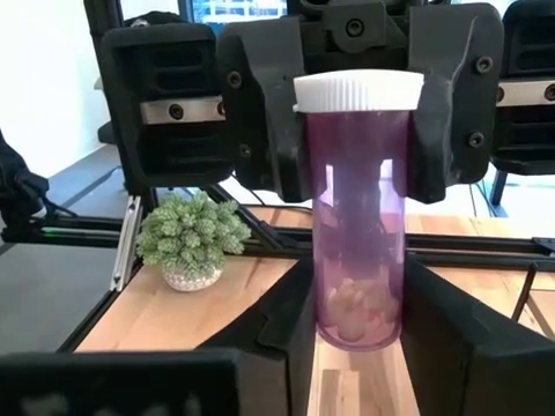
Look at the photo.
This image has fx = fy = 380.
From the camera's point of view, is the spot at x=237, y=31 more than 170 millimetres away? no
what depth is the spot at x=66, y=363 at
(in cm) 3.7
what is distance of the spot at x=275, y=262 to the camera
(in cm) 65.0
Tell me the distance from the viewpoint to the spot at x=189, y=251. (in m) 0.529
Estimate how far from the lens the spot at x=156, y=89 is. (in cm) 14.5
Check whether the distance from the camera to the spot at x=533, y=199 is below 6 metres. yes
